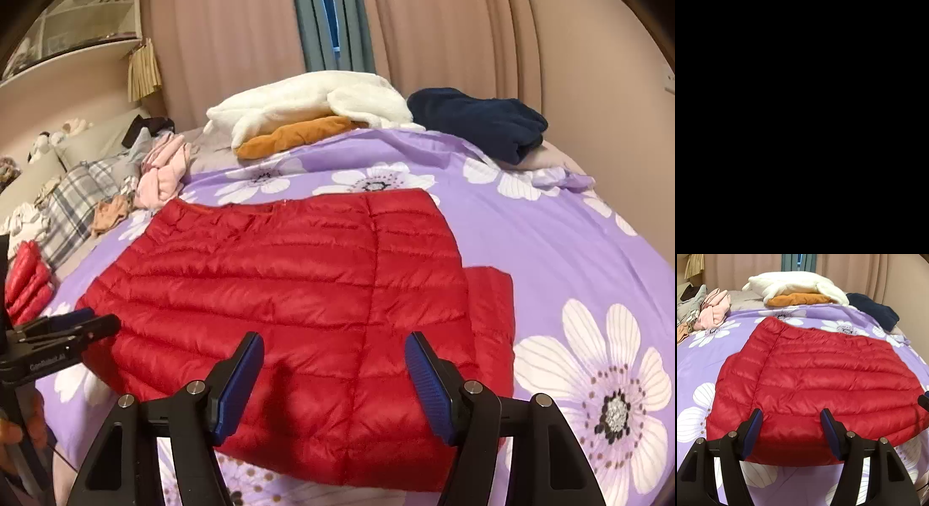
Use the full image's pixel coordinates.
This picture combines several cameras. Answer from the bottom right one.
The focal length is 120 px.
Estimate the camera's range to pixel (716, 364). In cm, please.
24.9cm

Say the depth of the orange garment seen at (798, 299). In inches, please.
19.7in

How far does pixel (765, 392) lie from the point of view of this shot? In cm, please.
13.3cm

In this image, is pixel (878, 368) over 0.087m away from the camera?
Yes

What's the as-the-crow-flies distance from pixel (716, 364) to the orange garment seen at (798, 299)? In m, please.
0.486m

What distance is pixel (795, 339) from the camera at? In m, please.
0.211m

